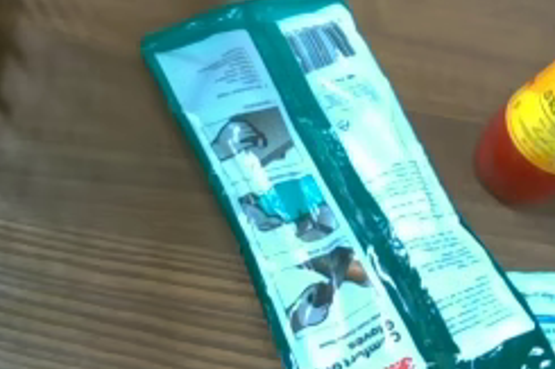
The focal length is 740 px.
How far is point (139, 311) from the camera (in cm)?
39.3
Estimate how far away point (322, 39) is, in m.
0.458
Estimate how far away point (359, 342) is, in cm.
38.3
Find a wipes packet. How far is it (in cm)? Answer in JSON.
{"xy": [413, 347], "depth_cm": 37.8}
